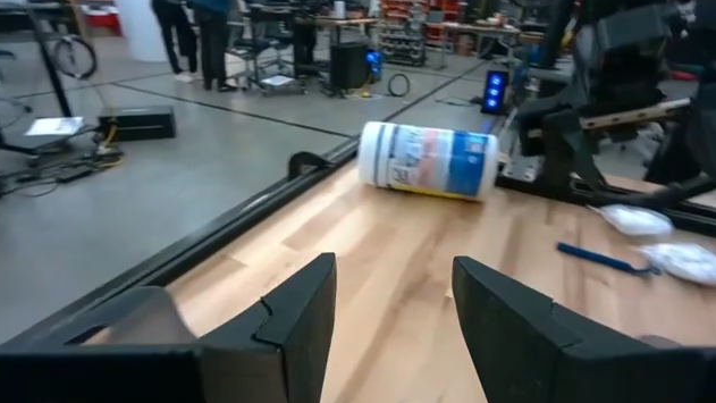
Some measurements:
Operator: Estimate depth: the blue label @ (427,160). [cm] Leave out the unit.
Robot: 55.8
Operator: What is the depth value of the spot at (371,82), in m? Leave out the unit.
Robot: 4.700
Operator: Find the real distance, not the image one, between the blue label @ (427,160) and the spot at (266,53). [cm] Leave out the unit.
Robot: 471.3
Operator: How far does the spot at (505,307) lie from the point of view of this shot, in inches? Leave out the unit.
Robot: 2.9
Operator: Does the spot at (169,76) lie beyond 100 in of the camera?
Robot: Yes
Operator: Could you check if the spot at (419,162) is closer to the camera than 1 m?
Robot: Yes
